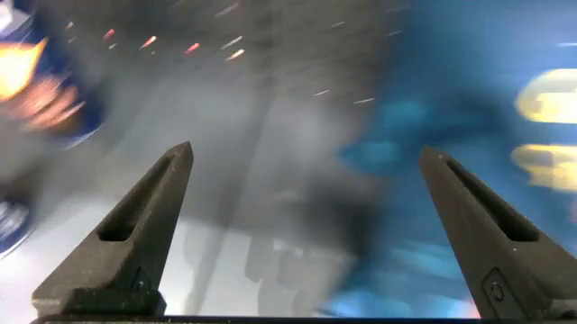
**What's the 3D distance the point at <319, 245> to the point at <295, 162>?
A: 28 centimetres
B: 9 centimetres
C: 16 centimetres**
B: 9 centimetres

**Kindly provide the distance between the point at <512, 136> and the point at <195, 33>.
A: 29 centimetres
B: 54 centimetres**
A: 29 centimetres

**Estimate the distance between the camera and the point at <507, 215>.
A: 8 centimetres
B: 18 centimetres**
A: 8 centimetres

**Please tell me the depth of the point at <195, 33> as seen from the camera.
A: 31 centimetres
B: 19 centimetres**
A: 31 centimetres

**How far off is the point at <319, 245> from whoever took this picture?
A: 39 centimetres
B: 58 centimetres
C: 18 centimetres
D: 26 centimetres**
D: 26 centimetres

**What is the distance between the point at <507, 215> and the point at <96, 180>, measured point to point?
A: 16 centimetres
B: 33 centimetres
C: 8 centimetres
D: 66 centimetres**
B: 33 centimetres

**What's the distance from my viewpoint to the point at <559, 67>?
A: 6 centimetres
B: 25 centimetres
C: 13 centimetres
D: 51 centimetres**
C: 13 centimetres

